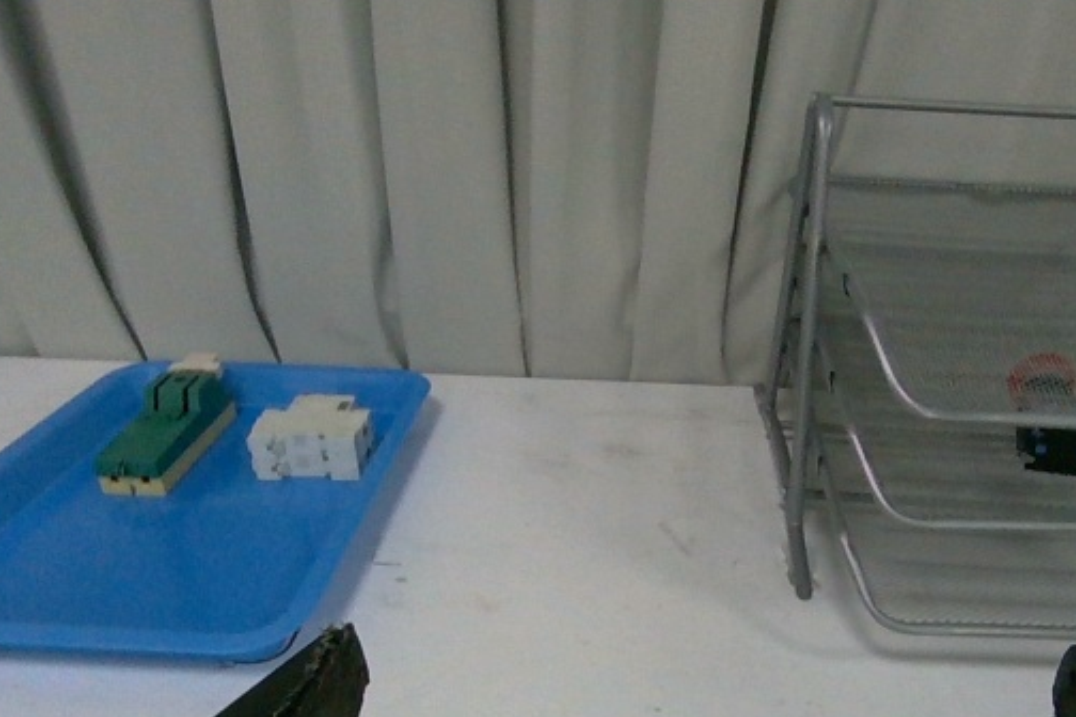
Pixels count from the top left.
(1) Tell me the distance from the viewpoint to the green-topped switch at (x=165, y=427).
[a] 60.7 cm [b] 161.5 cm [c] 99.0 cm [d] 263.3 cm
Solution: [a]
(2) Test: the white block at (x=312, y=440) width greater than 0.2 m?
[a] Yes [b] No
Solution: [b]
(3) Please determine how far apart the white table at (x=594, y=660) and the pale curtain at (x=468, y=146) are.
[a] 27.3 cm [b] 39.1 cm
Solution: [b]
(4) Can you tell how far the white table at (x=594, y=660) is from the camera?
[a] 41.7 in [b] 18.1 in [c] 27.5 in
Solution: [b]
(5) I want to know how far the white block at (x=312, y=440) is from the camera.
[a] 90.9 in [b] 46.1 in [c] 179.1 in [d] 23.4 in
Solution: [d]
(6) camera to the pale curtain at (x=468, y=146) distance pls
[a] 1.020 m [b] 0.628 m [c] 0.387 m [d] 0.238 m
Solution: [b]
